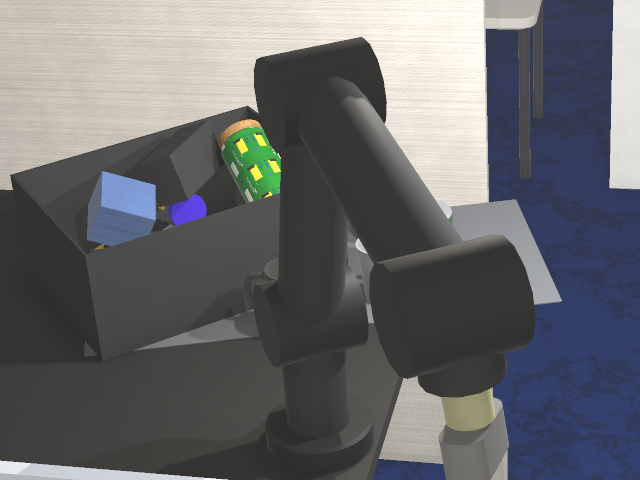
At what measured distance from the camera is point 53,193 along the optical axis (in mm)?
2470

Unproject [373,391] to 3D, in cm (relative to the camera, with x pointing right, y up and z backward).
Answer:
(7.1, -20.2, -216.9)

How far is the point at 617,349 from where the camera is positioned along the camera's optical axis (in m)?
3.612

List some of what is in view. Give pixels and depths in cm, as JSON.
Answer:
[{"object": "block", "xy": [183, 163], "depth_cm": 238.8}, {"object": "jar", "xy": [251, 160], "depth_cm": 242.3}]

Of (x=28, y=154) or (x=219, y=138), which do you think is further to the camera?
(x=28, y=154)

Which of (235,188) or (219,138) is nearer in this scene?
(219,138)

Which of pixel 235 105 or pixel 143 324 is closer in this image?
pixel 143 324

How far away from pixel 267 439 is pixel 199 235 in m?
0.351

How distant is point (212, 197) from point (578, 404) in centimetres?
117.1

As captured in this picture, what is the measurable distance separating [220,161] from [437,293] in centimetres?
115.1

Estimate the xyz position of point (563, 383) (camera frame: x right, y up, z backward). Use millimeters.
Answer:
(526, -310, -3512)

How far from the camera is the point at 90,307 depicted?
2.248 meters

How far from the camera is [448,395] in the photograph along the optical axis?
1.424m

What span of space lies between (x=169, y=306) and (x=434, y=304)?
0.974m

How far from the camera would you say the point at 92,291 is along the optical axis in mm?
2221

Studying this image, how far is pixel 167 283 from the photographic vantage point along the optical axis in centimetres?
227.7

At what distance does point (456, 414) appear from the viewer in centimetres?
145.0

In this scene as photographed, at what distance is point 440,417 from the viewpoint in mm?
3239
